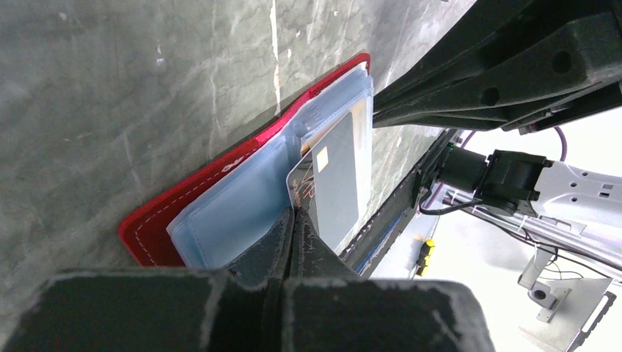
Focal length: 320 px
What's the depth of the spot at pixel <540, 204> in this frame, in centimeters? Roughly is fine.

40 cm

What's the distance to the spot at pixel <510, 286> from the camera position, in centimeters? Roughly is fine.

102 cm

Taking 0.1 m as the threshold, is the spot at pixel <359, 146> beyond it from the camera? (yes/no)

Yes

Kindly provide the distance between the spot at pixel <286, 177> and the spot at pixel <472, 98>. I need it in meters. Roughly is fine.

0.09 m

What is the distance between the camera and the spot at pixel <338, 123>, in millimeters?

156 mm

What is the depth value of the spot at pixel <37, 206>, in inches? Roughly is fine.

3 in

